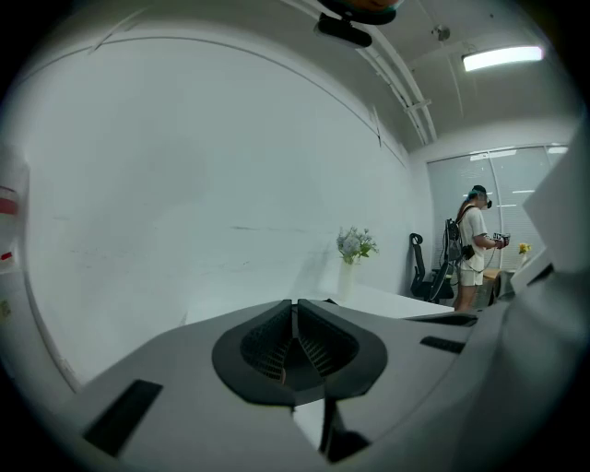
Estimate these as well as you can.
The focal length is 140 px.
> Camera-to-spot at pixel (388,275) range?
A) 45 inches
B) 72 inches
A
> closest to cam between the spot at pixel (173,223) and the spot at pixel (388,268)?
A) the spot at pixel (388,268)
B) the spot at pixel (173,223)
B
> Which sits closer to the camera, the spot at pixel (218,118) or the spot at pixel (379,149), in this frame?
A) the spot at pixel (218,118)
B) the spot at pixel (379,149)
A
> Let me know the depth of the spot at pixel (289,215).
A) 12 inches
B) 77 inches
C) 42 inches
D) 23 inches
D
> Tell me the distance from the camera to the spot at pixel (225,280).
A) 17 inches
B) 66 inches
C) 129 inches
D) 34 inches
A
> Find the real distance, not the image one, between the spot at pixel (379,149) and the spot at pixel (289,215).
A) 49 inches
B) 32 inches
A
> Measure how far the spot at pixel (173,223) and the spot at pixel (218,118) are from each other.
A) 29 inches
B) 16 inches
B
